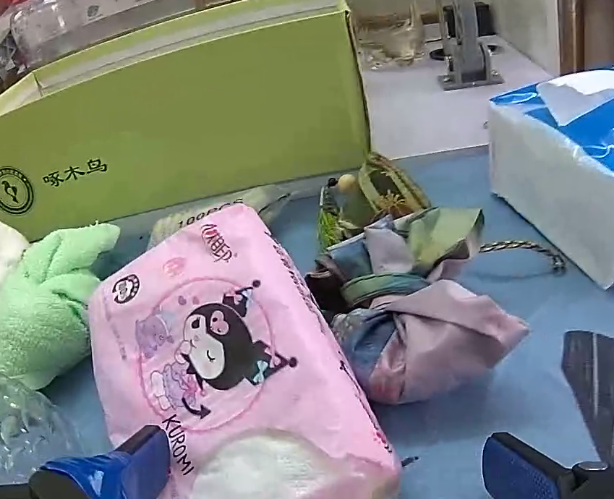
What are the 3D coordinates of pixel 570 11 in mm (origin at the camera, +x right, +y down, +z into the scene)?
(278, -265, 492)

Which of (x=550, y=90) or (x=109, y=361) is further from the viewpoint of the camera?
(x=550, y=90)

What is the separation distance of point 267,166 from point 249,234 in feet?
0.494

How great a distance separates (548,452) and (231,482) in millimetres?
105

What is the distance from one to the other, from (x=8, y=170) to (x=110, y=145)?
7.6 centimetres

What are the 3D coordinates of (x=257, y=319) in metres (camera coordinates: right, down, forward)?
(-0.013, 0.018, 0.139)

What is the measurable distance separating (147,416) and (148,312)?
0.099 ft

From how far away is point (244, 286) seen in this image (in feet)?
0.474

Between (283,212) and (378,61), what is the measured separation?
8.38 inches

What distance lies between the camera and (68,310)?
22.3 cm

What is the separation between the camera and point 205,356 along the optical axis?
139mm

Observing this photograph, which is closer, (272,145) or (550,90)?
(550,90)

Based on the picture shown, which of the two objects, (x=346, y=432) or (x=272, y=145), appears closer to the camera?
(x=346, y=432)

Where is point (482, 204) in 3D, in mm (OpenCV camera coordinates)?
(92, -25, 272)

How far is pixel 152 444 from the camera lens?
0.120 meters

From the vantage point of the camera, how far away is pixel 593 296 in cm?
20.5

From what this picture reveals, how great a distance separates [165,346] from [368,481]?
0.219ft

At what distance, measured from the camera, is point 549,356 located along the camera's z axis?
0.187 meters

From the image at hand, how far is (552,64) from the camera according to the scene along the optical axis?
0.384 m

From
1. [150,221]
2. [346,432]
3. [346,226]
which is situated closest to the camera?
[346,432]

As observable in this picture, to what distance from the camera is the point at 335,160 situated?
0.295m

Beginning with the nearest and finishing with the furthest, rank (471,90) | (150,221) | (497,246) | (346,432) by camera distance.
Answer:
(346,432), (497,246), (150,221), (471,90)

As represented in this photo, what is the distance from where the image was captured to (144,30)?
0.399m
